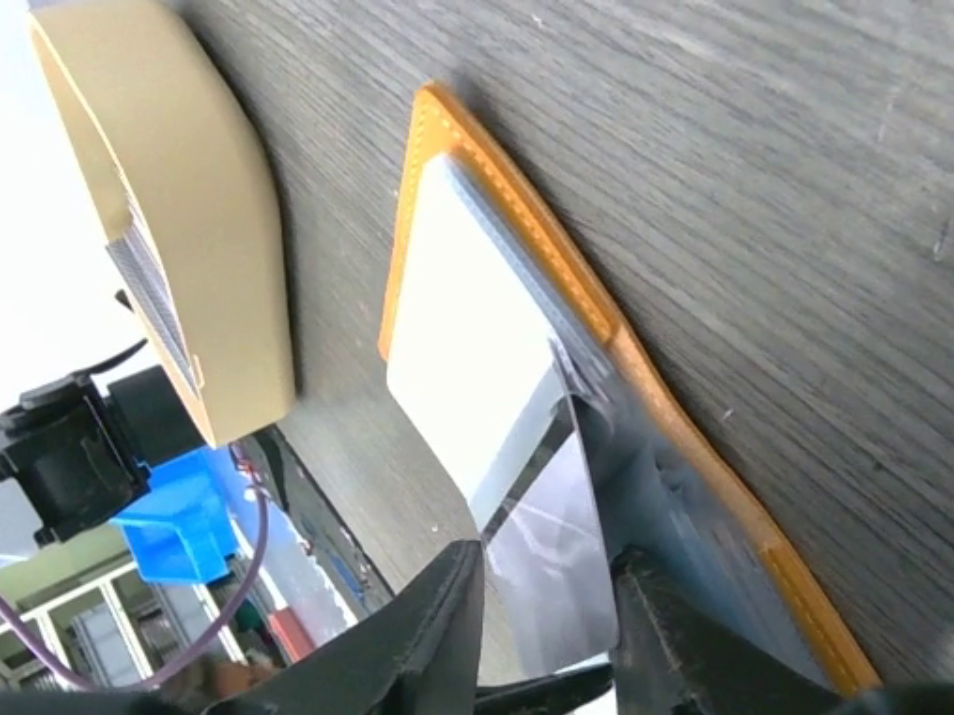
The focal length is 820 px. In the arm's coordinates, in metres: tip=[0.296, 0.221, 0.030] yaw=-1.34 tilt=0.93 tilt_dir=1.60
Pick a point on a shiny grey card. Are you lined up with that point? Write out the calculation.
Shiny grey card: at (553, 545)
Where the gripper would land if lowered straight down: (574, 541)
Error right in the picture ≈ -0.007 m
Error up in the picture ≈ -0.008 m
Picture right, in the arm's axes = (cos(yaw), sin(yaw)) = (cos(-1.34), sin(-1.34)) = (0.229, -0.973)
Picture up, in the arm's axes = (-sin(yaw), cos(yaw)) = (0.973, 0.229)
Move = error right · picture right + error up · picture up = -0.007 · (0.229, -0.973) + (-0.008) · (0.973, 0.229) = (-0.009, 0.005) m
New position = tip + move = (0.296, 0.221) + (-0.009, 0.005) = (0.287, 0.226) m
Distance to move = √((-0.009)² + 0.005²) = 0.010 m
Lined up (within 0.02 m)? 0.010 < 0.02, so yes
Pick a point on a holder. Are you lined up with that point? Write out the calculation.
Holder: at (665, 430)
Where the gripper would land if lowered straight down: (574, 541)
Error right in the picture ≈ 0.009 m
Error up in the picture ≈ 0.027 m
Picture right, in the arm's axes = (cos(yaw), sin(yaw)) = (cos(-1.34), sin(-1.34)) = (0.229, -0.973)
Picture up, in the arm's axes = (-sin(yaw), cos(yaw)) = (0.973, 0.229)
Move = error right · picture right + error up · picture up = 0.009 · (0.229, -0.973) + 0.027 · (0.973, 0.229) = (0.028, -0.003) m
New position = tip + move = (0.296, 0.221) + (0.028, -0.003) = (0.324, 0.218) m
Distance to move = √(0.028² + (-0.003)²) = 0.028 m
Lined up (within 0.02 m)? 0.028 ≥ 0.02, so no
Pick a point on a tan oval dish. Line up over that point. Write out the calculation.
Tan oval dish: at (205, 244)
Where the gripper would land if lowered straight down: (574, 541)
Error right in the picture ≈ -0.168 m
Error up in the picture ≈ -0.002 m
Picture right, in the arm's axes = (cos(yaw), sin(yaw)) = (cos(-1.34), sin(-1.34)) = (0.229, -0.973)
Picture up, in the arm's axes = (-sin(yaw), cos(yaw)) = (0.973, 0.229)
Move = error right · picture right + error up · picture up = -0.168 · (0.229, -0.973) + (-0.002) · (0.973, 0.229) = (-0.040, 0.163) m
New position = tip + move = (0.296, 0.221) + (-0.040, 0.163) = (0.256, 0.384) m
Distance to move = √((-0.040)² + 0.163²) = 0.168 m
Lined up already (within 0.02 m)? 0.168 ≥ 0.02, so no
